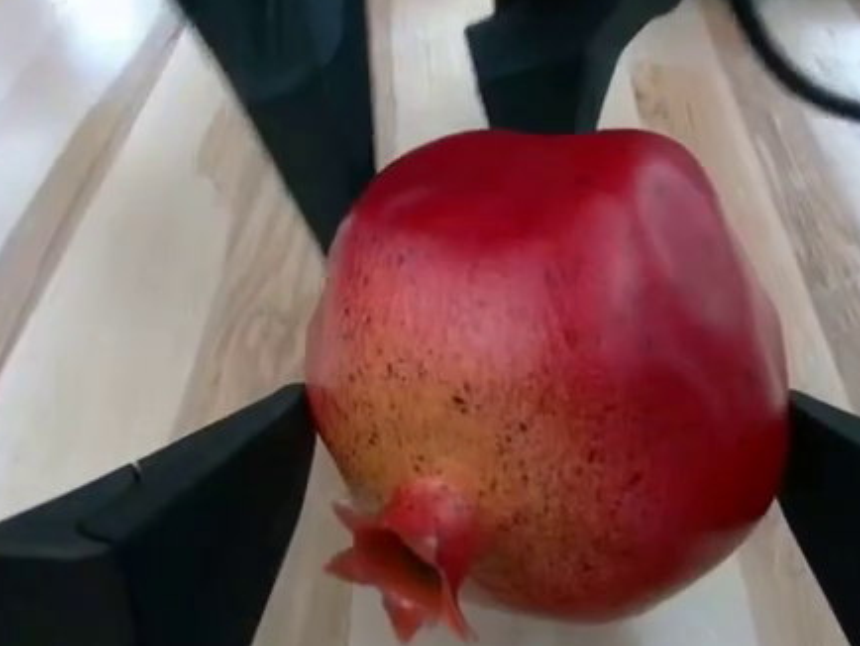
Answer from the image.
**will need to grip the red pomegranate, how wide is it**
7 cm.

